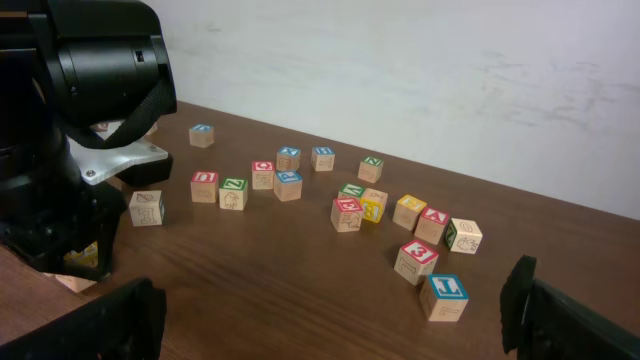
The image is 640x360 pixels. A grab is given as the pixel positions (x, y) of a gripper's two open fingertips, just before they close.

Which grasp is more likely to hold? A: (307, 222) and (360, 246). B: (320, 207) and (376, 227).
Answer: B

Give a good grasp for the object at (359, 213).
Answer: [[325, 208], [389, 222]]

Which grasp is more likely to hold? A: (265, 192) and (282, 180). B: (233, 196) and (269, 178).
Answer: A

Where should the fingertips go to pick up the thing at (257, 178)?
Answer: [[249, 176], [299, 198]]

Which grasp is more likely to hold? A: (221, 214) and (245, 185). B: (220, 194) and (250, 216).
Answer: A

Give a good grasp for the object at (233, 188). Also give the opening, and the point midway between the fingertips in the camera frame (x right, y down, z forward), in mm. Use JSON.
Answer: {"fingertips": [[235, 213], [249, 188]], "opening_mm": 62, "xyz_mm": [-97, 28, 427]}

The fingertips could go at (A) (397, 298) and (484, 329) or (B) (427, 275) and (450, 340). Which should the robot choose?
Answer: A

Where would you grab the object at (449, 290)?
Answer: [[408, 303], [470, 308]]

